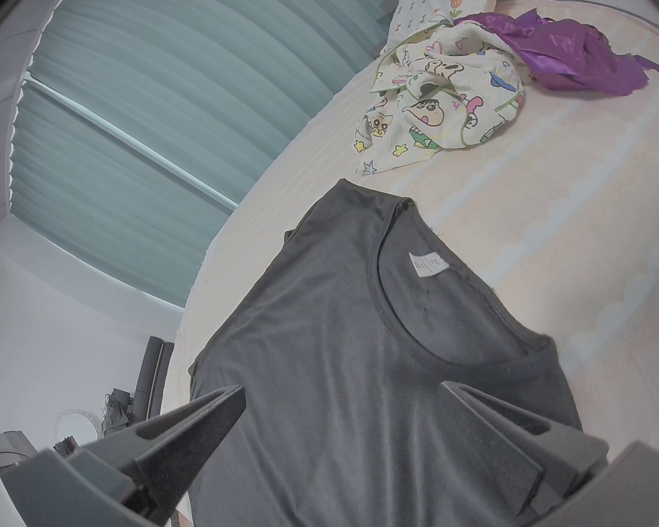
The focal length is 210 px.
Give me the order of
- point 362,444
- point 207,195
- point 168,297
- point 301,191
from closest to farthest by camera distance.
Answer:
point 362,444, point 301,191, point 207,195, point 168,297

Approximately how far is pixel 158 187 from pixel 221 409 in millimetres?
1920

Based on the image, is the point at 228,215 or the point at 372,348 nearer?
the point at 372,348

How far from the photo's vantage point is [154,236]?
159.0 cm

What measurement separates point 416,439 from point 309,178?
51.1 cm

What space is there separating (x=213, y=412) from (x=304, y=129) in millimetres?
1191

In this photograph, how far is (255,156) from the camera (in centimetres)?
138.4

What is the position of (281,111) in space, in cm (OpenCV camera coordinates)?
(-31.5, -99.5, 122.0)

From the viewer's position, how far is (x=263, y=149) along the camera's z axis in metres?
1.37

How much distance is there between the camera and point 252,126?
1249 mm

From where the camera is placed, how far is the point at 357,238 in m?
0.24

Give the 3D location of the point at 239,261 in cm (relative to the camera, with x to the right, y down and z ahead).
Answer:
(-25.9, -0.9, 59.3)

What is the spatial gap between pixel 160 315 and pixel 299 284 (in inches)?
101.09

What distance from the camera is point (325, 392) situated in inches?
6.82

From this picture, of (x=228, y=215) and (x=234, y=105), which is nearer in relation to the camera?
(x=234, y=105)

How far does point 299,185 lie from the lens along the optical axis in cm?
52.1

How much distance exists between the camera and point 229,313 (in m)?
0.46

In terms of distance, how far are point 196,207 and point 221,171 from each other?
37.6cm

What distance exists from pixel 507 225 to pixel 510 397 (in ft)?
0.40

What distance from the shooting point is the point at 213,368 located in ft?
1.23

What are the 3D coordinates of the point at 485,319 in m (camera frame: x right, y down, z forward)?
(0.099, 0.034, 0.112)

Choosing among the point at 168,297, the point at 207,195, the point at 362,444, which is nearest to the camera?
the point at 362,444

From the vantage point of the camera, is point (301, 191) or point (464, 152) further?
point (301, 191)
